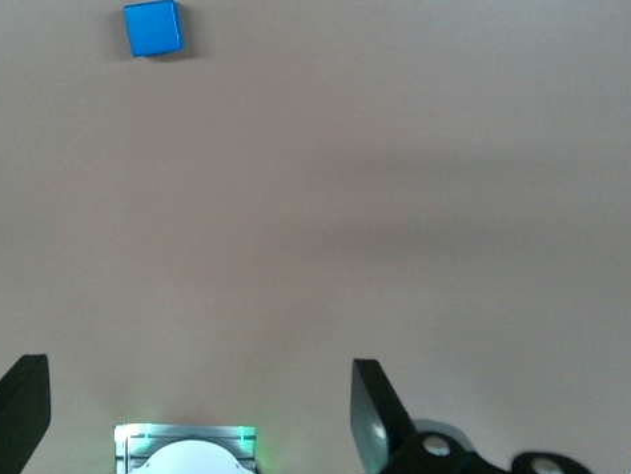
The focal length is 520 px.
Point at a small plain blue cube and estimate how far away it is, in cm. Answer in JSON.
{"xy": [152, 21], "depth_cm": 50.7}
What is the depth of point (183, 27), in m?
0.55
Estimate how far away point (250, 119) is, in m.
0.59
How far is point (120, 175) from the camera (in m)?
0.60
